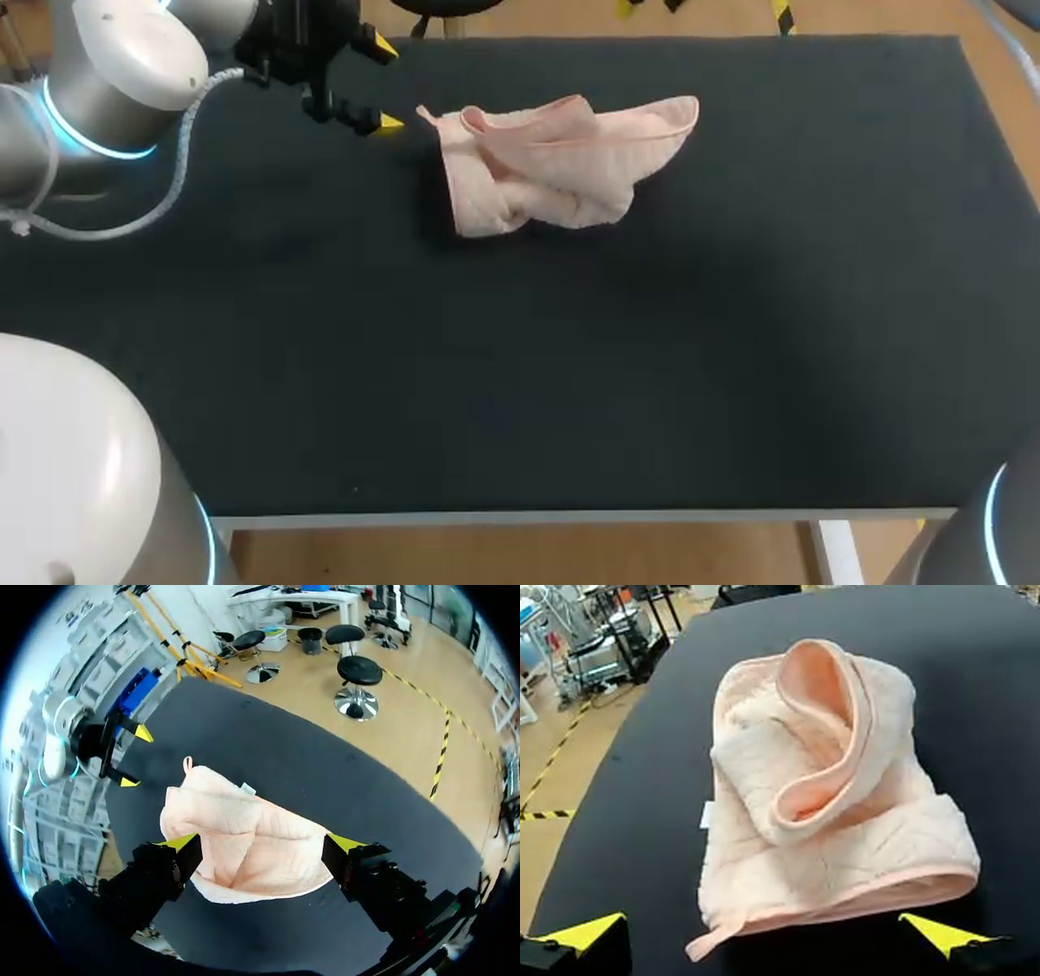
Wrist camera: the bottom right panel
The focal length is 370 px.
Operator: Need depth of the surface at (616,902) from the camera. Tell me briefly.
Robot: I'd estimate 27.3 cm.
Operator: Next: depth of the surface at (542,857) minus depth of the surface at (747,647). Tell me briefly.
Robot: Approximately 83.2 cm.
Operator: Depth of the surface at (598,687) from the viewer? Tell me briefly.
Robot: The depth is 237.6 cm.
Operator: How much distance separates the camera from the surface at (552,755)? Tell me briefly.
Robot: Roughly 194.5 cm from the viewpoint.
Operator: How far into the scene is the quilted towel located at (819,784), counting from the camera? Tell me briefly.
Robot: Looks like 19.7 cm.
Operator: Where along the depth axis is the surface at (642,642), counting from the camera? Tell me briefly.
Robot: Somewhere near 231.3 cm.
